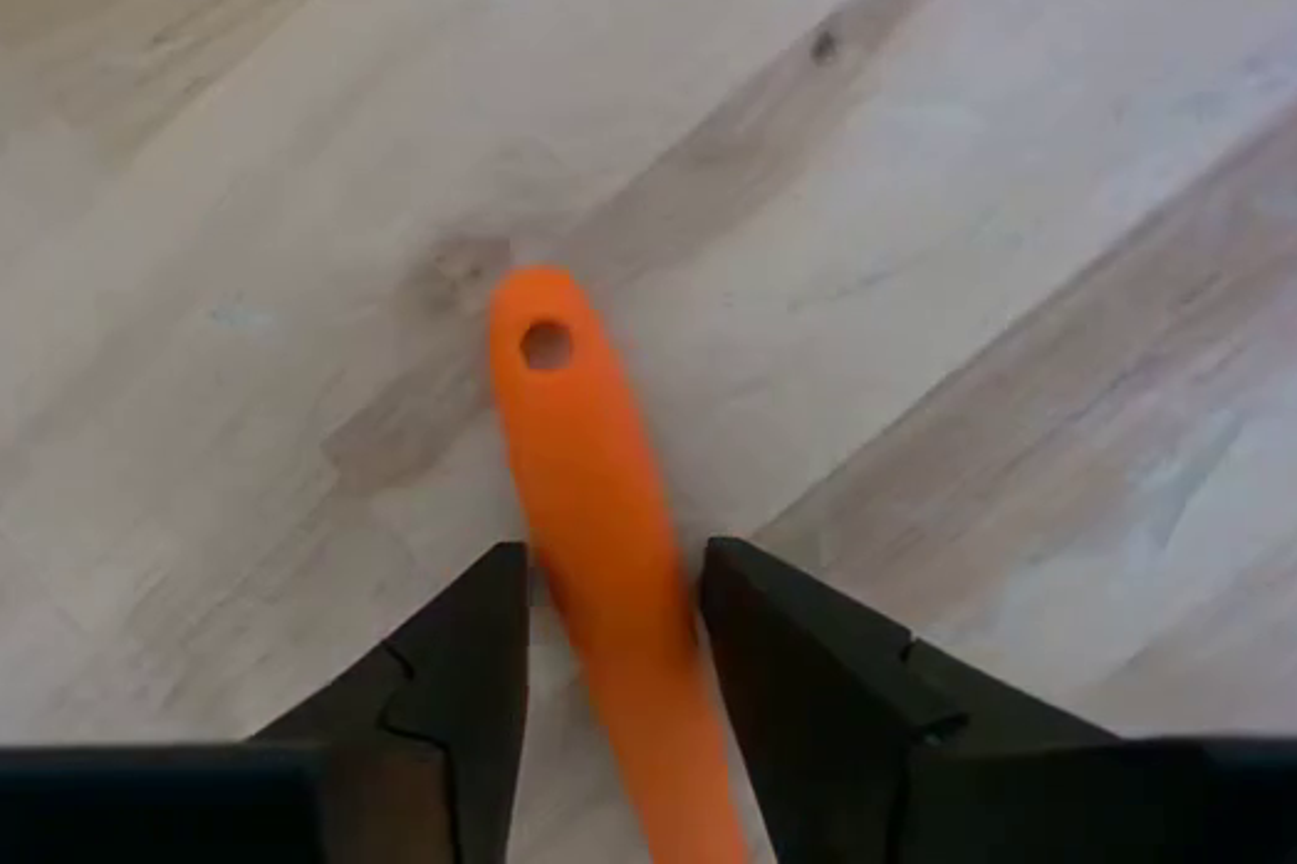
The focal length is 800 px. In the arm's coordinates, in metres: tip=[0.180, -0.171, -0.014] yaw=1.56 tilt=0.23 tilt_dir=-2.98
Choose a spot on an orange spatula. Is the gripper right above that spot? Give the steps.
Orange spatula: pixel (592, 543)
Where the gripper would land: (610, 566)
Offset right in the image ~ -0.003 m
Offset up in the image ~ 0.005 m
Image right, in the arm's axes = (cos(yaw), sin(yaw)) = (cos(1.56), sin(1.56)) = (0.011, 1.000)
Image up, in the arm's axes = (-sin(yaw), cos(yaw)) = (-1.000, 0.011)
Move = offset right * image right + offset up * image up = -0.003 * (0.011, 1.000) + 0.005 * (-1.000, 0.011) = (-0.005, -0.003) m
New position = tip + move = (0.180, -0.171) + (-0.005, -0.003) = (0.175, -0.174) m
Distance to move = sqrt((-0.005)**2 + (-0.003)**2) = 0.006 m
Lined up (within 0.02 m)? 0.006 < 0.02, so yes
